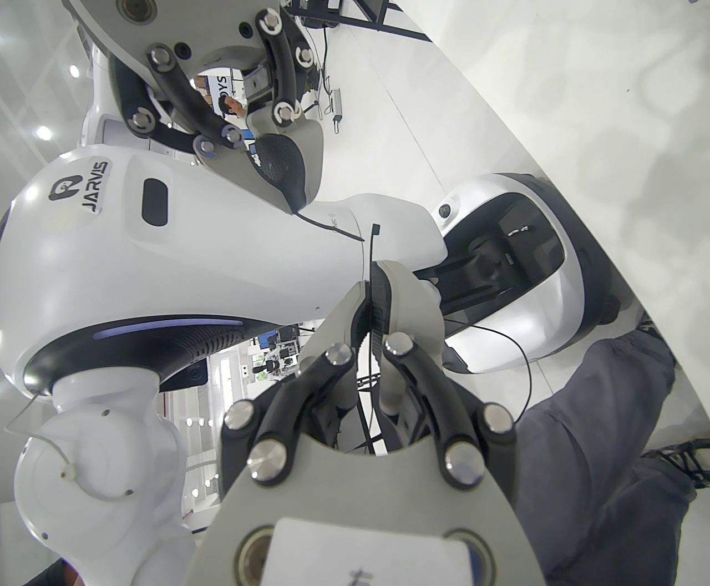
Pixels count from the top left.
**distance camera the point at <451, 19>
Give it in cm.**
That's 36.4 cm.

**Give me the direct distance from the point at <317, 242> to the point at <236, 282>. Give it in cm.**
I get 12.8 cm.

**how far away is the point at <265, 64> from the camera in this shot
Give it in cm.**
11.1 cm, roughly.

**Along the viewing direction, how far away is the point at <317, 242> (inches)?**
Roughly 15.1 in from the viewpoint.

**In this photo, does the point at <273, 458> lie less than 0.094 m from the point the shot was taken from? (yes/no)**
yes

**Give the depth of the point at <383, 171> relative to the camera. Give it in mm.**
It's 1883 mm away.

